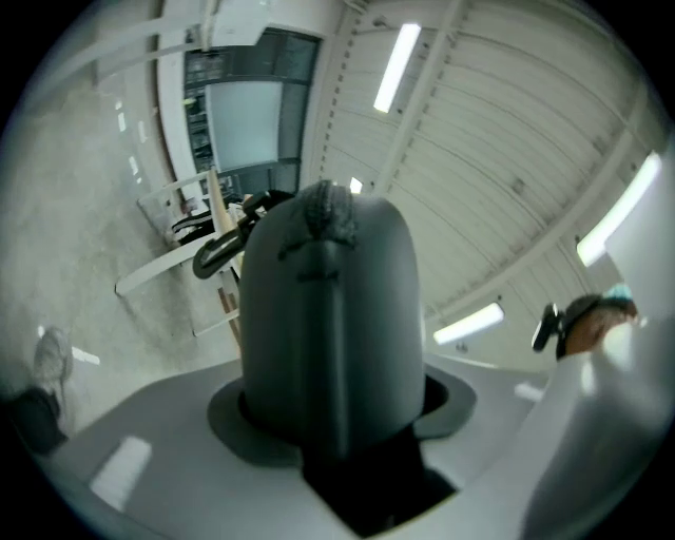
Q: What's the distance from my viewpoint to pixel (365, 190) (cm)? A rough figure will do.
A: 189
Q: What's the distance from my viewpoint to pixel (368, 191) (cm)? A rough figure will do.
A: 187
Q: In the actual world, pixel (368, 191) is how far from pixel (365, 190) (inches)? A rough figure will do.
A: 2
